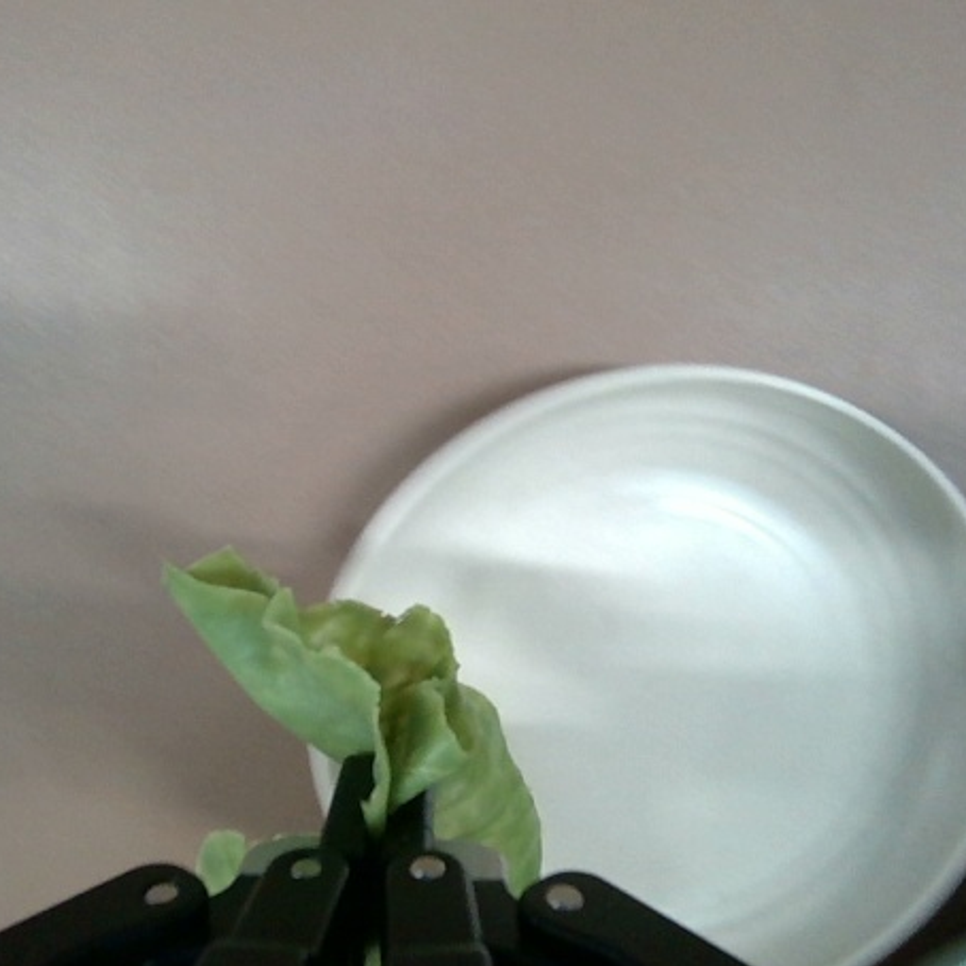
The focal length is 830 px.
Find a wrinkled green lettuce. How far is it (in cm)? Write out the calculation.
Pixel: (358, 679)
Edges: (321, 750), (448, 636)
Size in pixels = √((448 - 321)² + (750 - 636)²) = 171 px
Real size ≈ 3.0 cm
Distance = focal length · real size / size in pixels = 830 · 3.0 / 171 = 14.6 cm
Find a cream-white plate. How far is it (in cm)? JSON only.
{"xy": [733, 615], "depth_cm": 24.6}
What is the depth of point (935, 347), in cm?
23.7
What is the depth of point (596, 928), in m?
0.10
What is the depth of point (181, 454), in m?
0.24
